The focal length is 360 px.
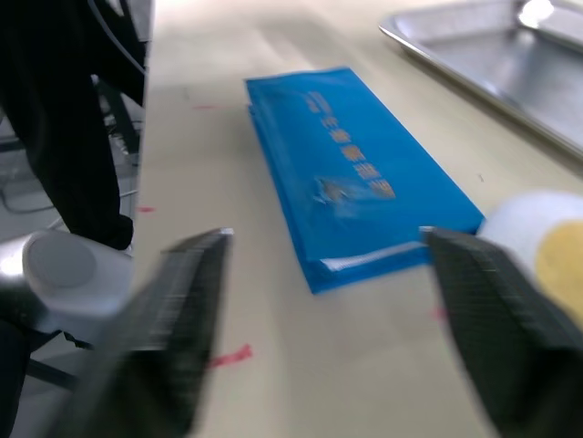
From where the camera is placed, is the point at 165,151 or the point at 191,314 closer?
the point at 191,314

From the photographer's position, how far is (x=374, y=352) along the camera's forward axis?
0.444ft

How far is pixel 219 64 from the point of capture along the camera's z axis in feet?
1.126

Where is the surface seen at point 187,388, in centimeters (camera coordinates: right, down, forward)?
(-1.9, 3.3, 6.6)

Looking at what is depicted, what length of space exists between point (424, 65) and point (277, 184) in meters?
0.226

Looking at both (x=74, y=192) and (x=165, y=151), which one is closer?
(x=165, y=151)

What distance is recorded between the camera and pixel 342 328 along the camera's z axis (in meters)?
0.144

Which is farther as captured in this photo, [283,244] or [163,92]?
[163,92]

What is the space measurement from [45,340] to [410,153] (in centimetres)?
34.4

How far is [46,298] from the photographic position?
304mm

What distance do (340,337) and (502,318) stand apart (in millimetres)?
84

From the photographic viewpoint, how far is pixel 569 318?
6.1 centimetres

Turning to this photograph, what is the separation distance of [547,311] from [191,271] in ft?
0.219

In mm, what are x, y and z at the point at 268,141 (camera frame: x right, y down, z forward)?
(-12, -39, 199)

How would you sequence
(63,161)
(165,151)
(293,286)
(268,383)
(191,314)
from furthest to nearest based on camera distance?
(63,161), (165,151), (293,286), (268,383), (191,314)

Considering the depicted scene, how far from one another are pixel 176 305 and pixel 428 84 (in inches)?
11.58

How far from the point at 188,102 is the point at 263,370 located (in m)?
0.229

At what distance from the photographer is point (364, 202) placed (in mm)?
161

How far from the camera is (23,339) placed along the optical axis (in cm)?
27.8

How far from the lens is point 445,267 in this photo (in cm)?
8.8

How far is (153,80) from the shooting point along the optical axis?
32.3 centimetres

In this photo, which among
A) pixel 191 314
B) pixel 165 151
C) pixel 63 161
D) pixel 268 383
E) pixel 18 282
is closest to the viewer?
pixel 191 314

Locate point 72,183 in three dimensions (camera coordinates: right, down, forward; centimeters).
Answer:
(-52.7, -7.0, 86.0)
